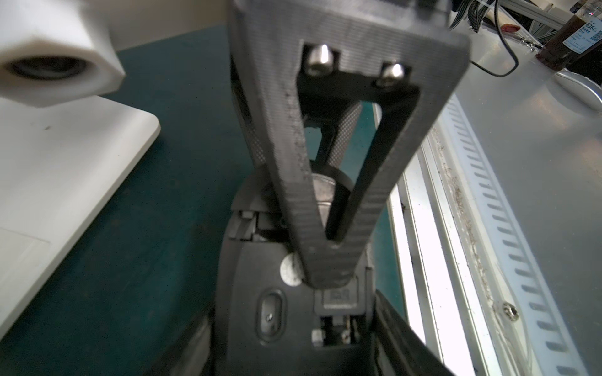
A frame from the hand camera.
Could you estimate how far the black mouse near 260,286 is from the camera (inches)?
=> 2.8 inches
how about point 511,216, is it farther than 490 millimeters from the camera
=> no
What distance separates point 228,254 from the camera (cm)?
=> 7.3 centimeters
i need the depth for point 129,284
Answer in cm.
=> 10.0 centimeters
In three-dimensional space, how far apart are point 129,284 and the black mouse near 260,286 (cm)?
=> 7.5 centimeters
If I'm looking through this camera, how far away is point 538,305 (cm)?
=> 15.9 centimeters
